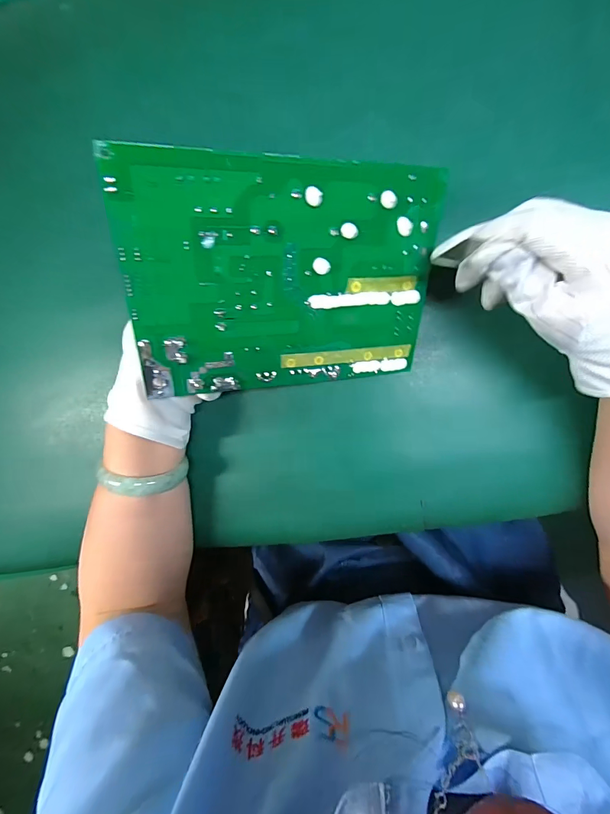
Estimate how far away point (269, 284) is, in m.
0.227
